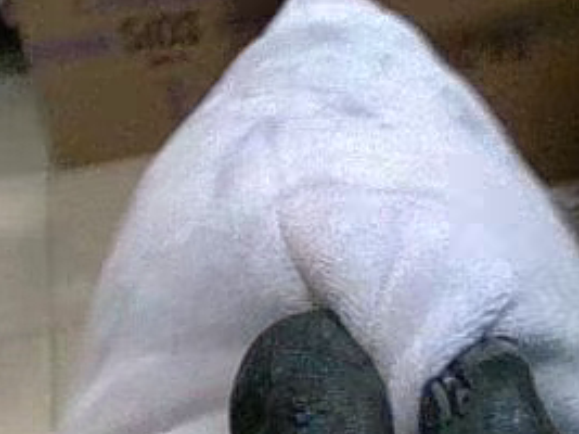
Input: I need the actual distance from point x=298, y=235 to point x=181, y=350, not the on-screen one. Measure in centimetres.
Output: 3.0 cm.
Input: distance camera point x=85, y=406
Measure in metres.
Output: 0.136 m.
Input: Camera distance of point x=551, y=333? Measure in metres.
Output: 0.091 m.
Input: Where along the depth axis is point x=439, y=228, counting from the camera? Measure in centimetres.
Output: 9.3 cm.
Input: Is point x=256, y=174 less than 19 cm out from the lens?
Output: Yes.
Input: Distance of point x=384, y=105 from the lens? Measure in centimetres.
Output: 15.0 cm.
